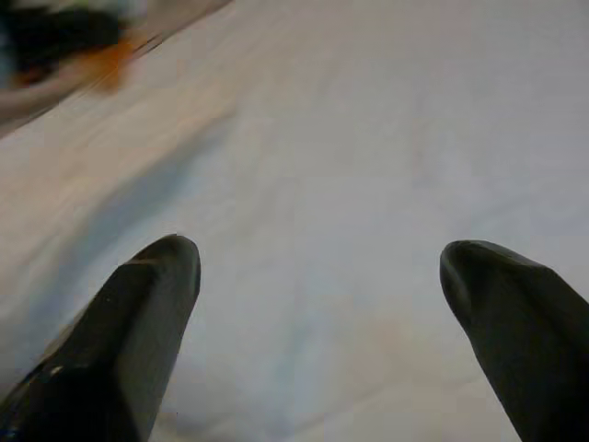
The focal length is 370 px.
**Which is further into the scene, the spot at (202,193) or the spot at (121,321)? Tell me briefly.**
The spot at (202,193) lies farther out.

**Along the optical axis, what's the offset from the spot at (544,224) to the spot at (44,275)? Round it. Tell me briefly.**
3 inches behind.

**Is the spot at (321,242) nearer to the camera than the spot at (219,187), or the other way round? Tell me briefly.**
That's the spot at (321,242).

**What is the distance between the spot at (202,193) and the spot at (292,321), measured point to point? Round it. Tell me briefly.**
approx 7 inches

